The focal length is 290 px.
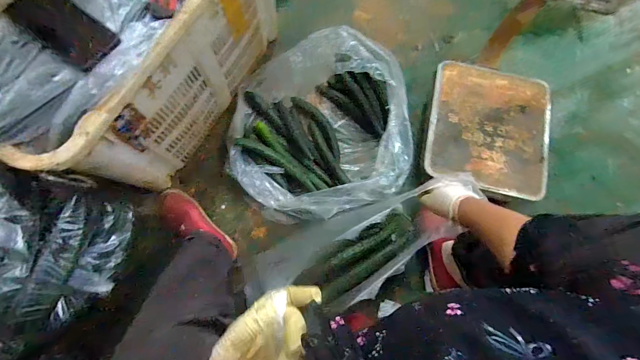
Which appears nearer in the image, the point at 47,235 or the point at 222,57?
the point at 47,235

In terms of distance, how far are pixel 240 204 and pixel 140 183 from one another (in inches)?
9.21

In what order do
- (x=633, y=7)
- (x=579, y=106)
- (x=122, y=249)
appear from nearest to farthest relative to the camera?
(x=122, y=249) < (x=579, y=106) < (x=633, y=7)

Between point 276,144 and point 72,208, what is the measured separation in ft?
1.453

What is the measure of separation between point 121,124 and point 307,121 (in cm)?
44.4

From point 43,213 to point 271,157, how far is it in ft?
1.459

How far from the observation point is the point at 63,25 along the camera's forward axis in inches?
17.66

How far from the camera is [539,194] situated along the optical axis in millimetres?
706

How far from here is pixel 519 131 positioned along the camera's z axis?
746 mm

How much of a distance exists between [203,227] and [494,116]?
774mm

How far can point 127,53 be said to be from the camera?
45.8cm

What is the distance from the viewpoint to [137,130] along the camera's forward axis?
557mm

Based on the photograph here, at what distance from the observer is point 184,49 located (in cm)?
55.1

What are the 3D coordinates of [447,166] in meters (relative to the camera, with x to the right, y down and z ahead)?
(0.307, -0.032, 0.709)

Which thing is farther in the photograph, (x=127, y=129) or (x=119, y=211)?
(x=119, y=211)

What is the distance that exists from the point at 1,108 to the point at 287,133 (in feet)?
1.729

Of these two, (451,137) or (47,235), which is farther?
(451,137)

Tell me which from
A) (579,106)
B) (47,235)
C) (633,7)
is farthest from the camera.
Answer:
(633,7)

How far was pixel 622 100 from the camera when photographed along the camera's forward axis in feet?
3.143

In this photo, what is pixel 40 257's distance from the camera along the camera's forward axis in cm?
51.3

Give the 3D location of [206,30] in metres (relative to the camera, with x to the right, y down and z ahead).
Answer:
(-0.225, -0.296, 0.585)

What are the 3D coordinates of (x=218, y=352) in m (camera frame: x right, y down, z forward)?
(-0.086, 0.147, 0.251)

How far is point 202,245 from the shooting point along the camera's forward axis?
0.670 meters
